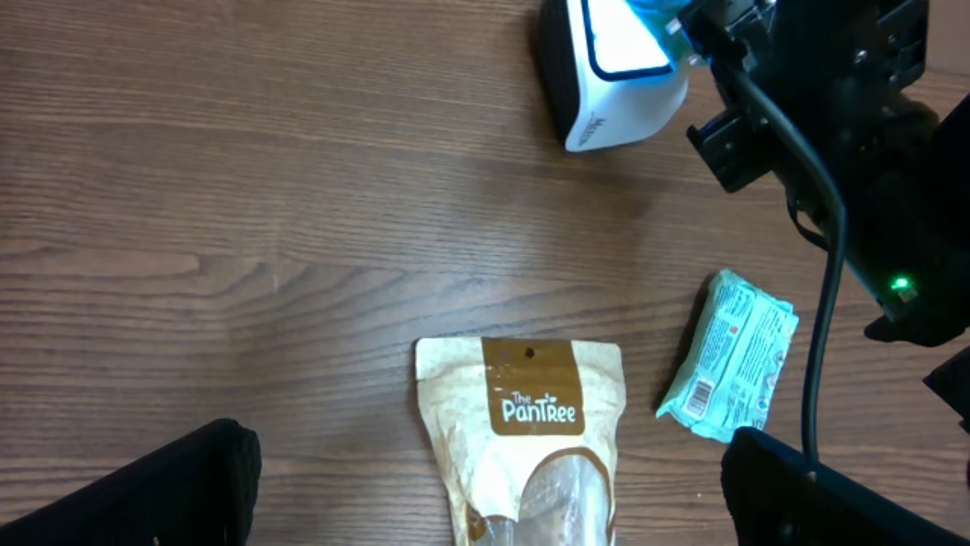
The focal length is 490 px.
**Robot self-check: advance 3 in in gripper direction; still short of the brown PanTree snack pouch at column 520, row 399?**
Yep

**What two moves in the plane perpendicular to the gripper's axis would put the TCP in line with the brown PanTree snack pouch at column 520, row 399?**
0.8 in right, 5.4 in down

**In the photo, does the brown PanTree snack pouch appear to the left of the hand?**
Nope

